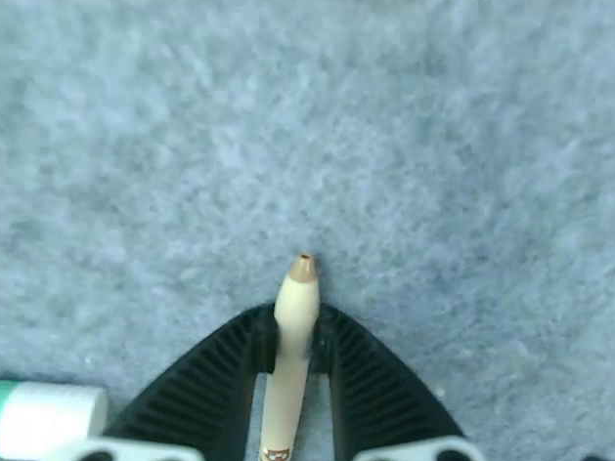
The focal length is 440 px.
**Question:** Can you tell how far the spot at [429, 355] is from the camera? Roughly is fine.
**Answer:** It's about 13 centimetres away.

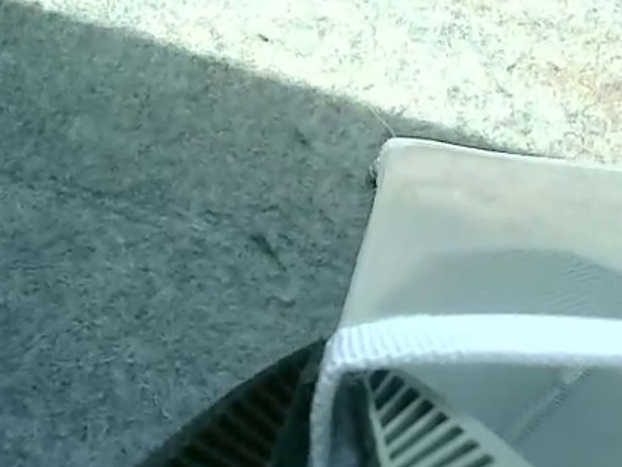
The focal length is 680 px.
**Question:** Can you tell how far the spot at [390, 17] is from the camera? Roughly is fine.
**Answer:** It's about 32 centimetres away.

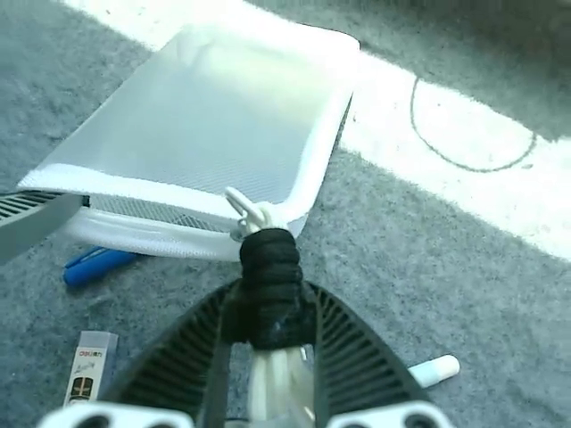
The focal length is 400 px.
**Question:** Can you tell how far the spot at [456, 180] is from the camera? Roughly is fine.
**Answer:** It's about 28 centimetres away.

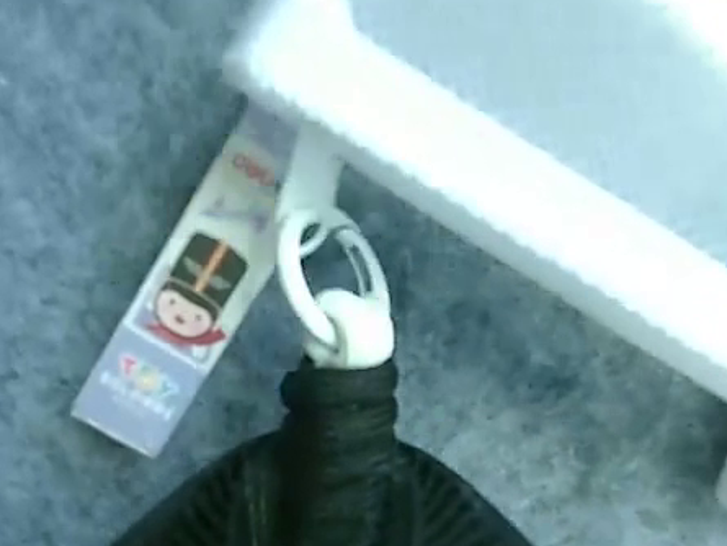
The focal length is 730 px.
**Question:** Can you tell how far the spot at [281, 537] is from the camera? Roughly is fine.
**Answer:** It's about 11 centimetres away.

